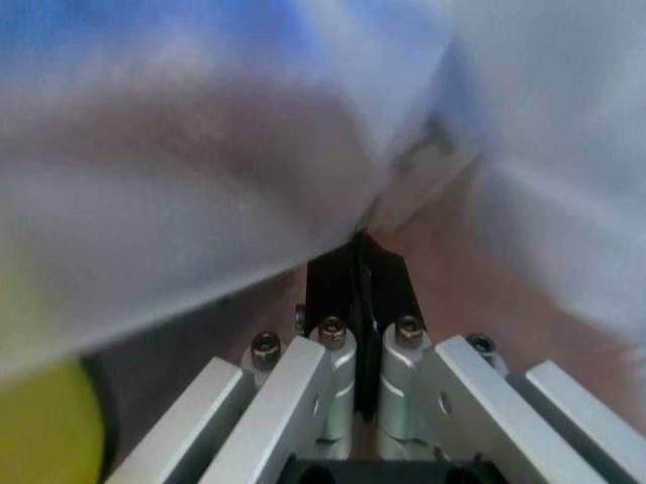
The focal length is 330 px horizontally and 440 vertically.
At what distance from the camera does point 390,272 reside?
0.370ft
